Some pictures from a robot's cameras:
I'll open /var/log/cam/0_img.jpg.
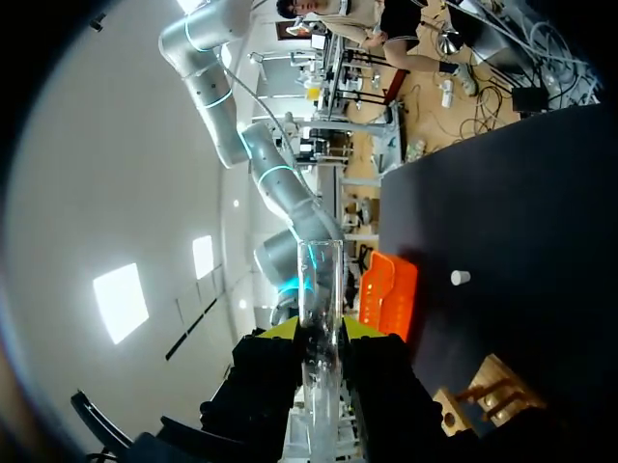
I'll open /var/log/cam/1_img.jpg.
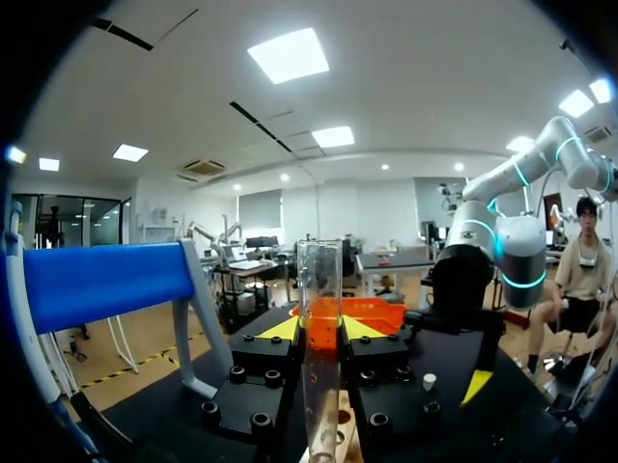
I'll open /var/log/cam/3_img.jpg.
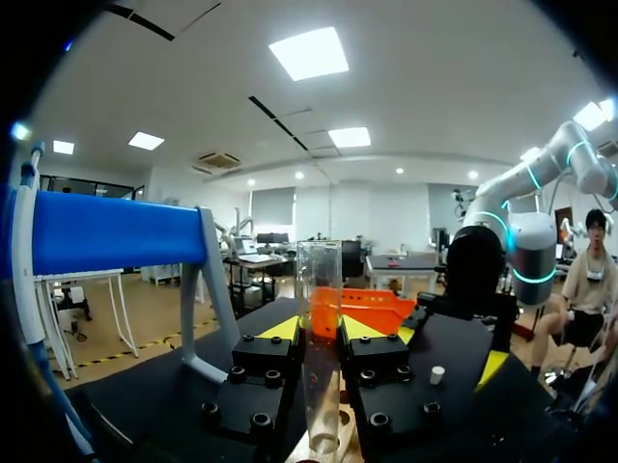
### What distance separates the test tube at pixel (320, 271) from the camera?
0.09 m.

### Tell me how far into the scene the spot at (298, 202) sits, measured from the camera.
5.65 m.

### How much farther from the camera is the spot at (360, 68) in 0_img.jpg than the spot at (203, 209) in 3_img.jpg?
2.65 m.

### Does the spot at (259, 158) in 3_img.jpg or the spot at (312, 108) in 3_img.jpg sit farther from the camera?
The spot at (259, 158) in 3_img.jpg.

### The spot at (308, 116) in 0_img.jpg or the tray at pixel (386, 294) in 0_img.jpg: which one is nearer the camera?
The tray at pixel (386, 294) in 0_img.jpg.

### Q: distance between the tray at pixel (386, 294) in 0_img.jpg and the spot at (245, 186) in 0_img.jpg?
5.13 m.

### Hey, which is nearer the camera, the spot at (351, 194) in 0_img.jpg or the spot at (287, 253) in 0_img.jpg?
The spot at (287, 253) in 0_img.jpg.

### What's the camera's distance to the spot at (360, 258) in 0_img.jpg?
3.17 m.

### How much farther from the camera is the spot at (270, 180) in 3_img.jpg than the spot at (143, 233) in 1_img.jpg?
2.03 m.

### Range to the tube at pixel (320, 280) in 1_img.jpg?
0.09 m.

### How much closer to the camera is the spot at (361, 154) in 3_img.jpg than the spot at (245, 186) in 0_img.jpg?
1.23 m.

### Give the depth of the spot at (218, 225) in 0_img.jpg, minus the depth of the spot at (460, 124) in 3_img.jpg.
1.49 m.

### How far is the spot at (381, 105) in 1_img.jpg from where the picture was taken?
2.07 m.

